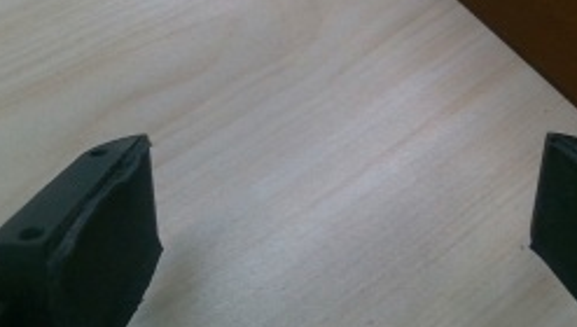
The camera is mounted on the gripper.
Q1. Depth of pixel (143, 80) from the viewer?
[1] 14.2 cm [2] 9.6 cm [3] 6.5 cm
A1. 1

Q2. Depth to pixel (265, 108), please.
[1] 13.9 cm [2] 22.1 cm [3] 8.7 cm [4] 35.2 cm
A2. 1

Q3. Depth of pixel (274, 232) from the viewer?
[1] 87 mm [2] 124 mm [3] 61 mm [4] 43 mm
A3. 2

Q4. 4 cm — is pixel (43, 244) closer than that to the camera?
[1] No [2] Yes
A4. 1

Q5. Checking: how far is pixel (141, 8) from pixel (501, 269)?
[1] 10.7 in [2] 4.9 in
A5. 2

